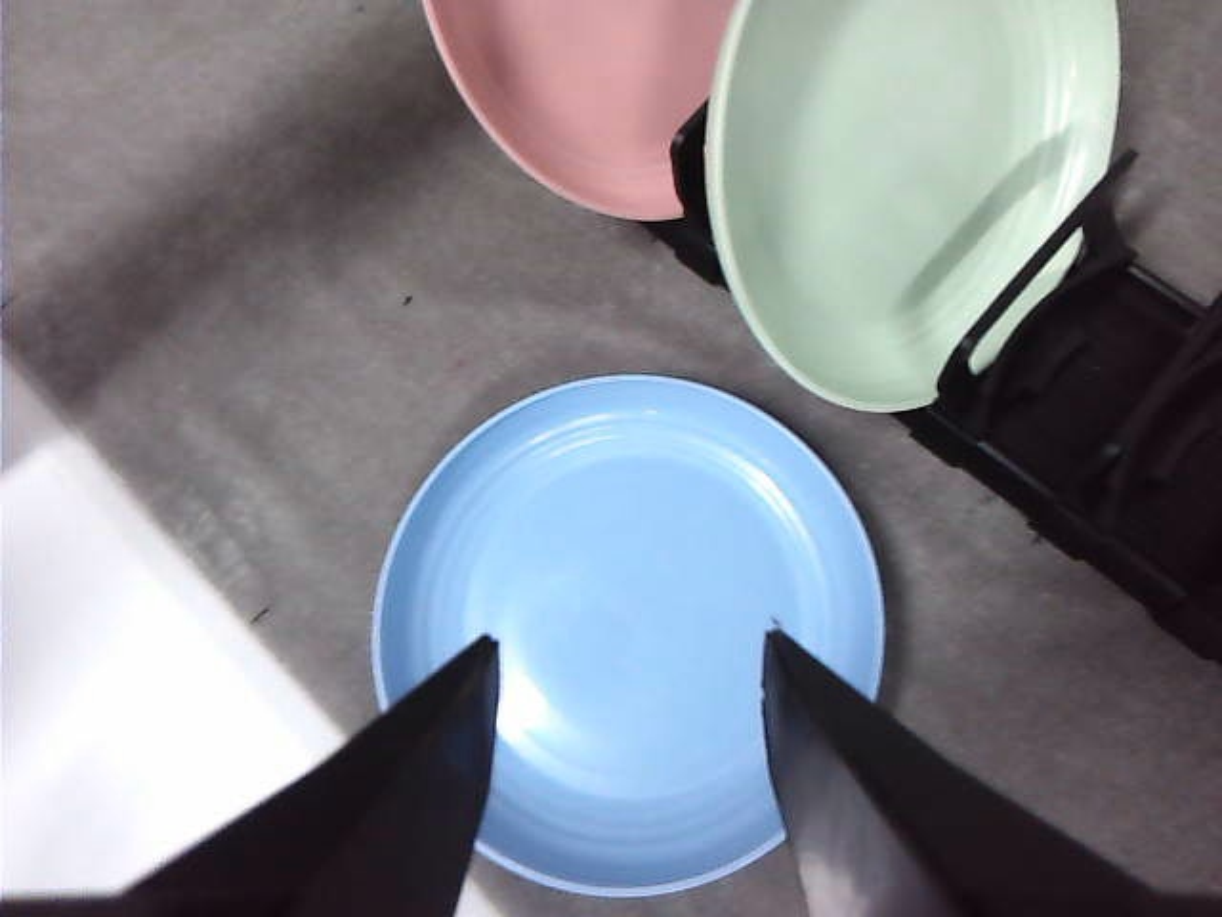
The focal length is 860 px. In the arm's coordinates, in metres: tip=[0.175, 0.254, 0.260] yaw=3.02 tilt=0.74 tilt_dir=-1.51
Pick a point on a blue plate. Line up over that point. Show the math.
Blue plate: at (625, 526)
Where the gripper would land: (721, 737)
Offset right in the picture ≈ -0.038 m
Offset up in the picture ≈ 0.085 m
Picture right, in the arm's axes = (cos(yaw), sin(yaw)) = (cos(3.02), sin(3.02)) = (-0.993, 0.121)
Picture up, in the arm's axes = (-sin(yaw), cos(yaw)) = (-0.121, -0.993)
Move = offset right × picture right + offset up × picture up = -0.038 × (-0.993, 0.121) + 0.085 × (-0.121, -0.993) = (0.027, -0.089) m
Target = tip + move = (0.175, 0.254) + (0.027, -0.089) = (0.202, 0.165) m
Distance to move = √(0.027² + (-0.089)²) = 0.093 m
Already lined up (within 0.02 m)? 0.093 ≥ 0.02, so no
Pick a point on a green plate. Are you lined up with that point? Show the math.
Green plate: at (902, 144)
Where the gripper would land: (721, 737)
Offset right in the picture ≈ 0.080 m
Offset up in the picture ≈ 0.214 m
Picture right, in the arm's axes = (cos(yaw), sin(yaw)) = (cos(3.02), sin(3.02)) = (-0.993, 0.121)
Picture up, in the arm's axes = (-sin(yaw), cos(yaw)) = (-0.121, -0.993)
Move = offset right × picture right + offset up × picture up = 0.080 × (-0.993, 0.121) + 0.214 × (-0.121, -0.993) = (-0.105, -0.203) m
Target = tip + move = (0.175, 0.254) + (-0.105, -0.203) = (0.070, 0.051) m
Distance to move = √((-0.105)² + (-0.203)²) = 0.229 m
Lined up (within 0.02 m)? 0.229 ≥ 0.02, so no
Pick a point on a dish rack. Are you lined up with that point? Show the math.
Dish rack: at (1089, 425)
Where the gripper would land: (721, 737)
Offset right in the picture ≈ 0.155 m
Offset up in the picture ≈ 0.123 m
Picture right, in the arm's axes = (cos(yaw), sin(yaw)) = (cos(3.02), sin(3.02)) = (-0.993, 0.121)
Picture up, in the arm's axes = (-sin(yaw), cos(yaw)) = (-0.121, -0.993)
Move = offset right × picture right + offset up × picture up = 0.155 × (-0.993, 0.121) + 0.123 × (-0.121, -0.993) = (-0.169, -0.103) m
Target = tip + move = (0.175, 0.254) + (-0.169, -0.103) = (0.006, 0.151) m
Distance to move = √((-0.169)² + (-0.103)²) = 0.198 m
Lined up (within 0.02 m)? 0.198 ≥ 0.02, so no
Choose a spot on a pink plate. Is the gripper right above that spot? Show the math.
Pink plate: at (583, 86)
Where the gripper would land: (721, 737)
Offset right in the picture ≈ -0.047 m
Offset up in the picture ≈ 0.262 m
Picture right, in the arm's axes = (cos(yaw), sin(yaw)) = (cos(3.02), sin(3.02)) = (-0.993, 0.121)
Picture up, in the arm's axes = (-sin(yaw), cos(yaw)) = (-0.121, -0.993)
Move = offset right × picture right + offset up × picture up = -0.047 × (-0.993, 0.121) + 0.262 × (-0.121, -0.993) = (0.015, -0.266) m
Target = tip + move = (0.175, 0.254) + (0.015, -0.266) = (0.190, -0.012) m
Distance to move = √(0.015² + (-0.266)²) = 0.266 m
Lined up (within 0.02 m)? 0.266 ≥ 0.02, so no
